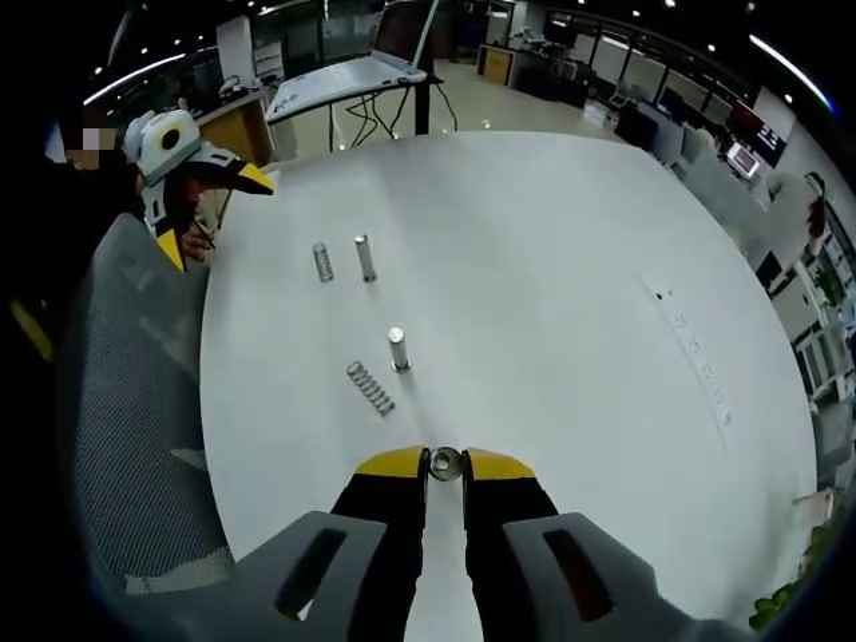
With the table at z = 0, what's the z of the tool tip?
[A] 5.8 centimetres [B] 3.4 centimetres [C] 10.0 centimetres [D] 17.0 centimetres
[C] 10.0 centimetres

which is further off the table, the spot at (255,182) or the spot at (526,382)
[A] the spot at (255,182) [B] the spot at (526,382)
[A] the spot at (255,182)

